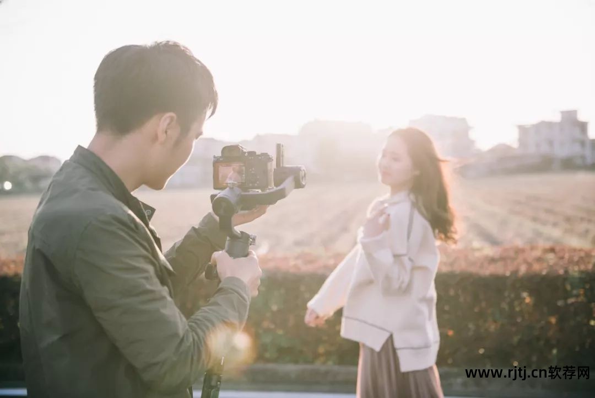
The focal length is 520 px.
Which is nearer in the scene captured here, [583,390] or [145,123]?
[145,123]

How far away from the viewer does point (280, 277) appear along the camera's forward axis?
5.20 meters

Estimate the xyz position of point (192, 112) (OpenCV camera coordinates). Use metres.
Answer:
(-0.30, -0.24, 1.48)

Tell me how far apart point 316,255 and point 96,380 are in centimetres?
480

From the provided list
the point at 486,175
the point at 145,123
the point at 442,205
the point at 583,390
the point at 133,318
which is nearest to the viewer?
the point at 133,318

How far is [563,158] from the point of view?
23578 millimetres

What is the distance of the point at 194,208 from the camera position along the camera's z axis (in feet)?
98.8

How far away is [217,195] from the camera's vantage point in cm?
176

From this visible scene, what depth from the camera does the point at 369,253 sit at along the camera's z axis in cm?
301

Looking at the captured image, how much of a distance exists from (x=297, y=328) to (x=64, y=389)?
13.4 ft

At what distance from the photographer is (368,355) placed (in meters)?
3.01

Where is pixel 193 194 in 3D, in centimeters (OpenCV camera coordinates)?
(-745, -31, 3738)

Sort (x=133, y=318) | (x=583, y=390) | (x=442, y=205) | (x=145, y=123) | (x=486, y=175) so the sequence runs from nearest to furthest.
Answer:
(x=133, y=318)
(x=145, y=123)
(x=442, y=205)
(x=583, y=390)
(x=486, y=175)

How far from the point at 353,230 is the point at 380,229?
18.3 metres

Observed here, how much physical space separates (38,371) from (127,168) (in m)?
0.56

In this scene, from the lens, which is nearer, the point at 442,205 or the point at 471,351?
the point at 442,205

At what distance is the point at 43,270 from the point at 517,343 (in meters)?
4.79

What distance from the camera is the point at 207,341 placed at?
4.27 ft

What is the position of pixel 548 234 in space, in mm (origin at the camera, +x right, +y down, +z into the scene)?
(8247, 1177, 17219)

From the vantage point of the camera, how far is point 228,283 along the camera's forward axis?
1469 mm

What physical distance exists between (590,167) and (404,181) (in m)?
19.8

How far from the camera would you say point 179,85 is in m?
1.43
